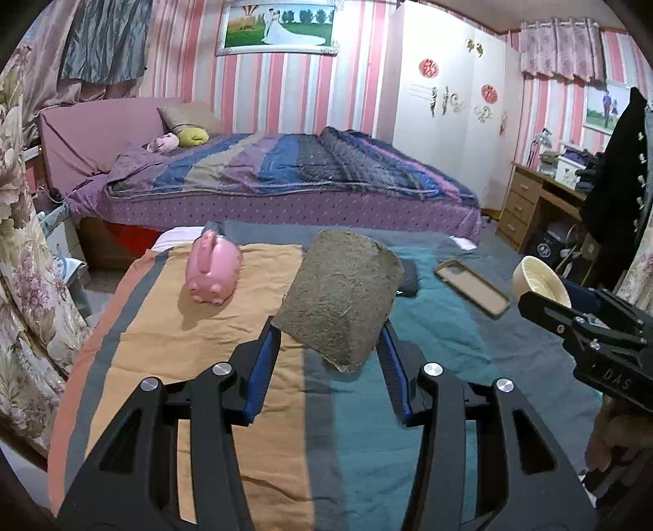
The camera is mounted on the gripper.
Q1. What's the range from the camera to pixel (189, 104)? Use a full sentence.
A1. Along the camera's viewing axis, pixel (189, 104) is 199.2 centimetres out.

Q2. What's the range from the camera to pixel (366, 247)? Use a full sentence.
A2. Along the camera's viewing axis, pixel (366, 247) is 11.2 centimetres out.

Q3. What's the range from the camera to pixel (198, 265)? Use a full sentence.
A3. Along the camera's viewing axis, pixel (198, 265) is 27.9 centimetres out.

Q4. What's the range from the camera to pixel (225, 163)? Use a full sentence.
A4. Along the camera's viewing axis, pixel (225, 163) is 97.3 centimetres out.

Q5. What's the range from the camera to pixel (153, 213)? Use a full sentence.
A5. Along the camera's viewing axis, pixel (153, 213) is 84.7 centimetres out.

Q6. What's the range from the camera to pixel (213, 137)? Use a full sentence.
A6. Along the camera's viewing axis, pixel (213, 137) is 194.4 centimetres out.

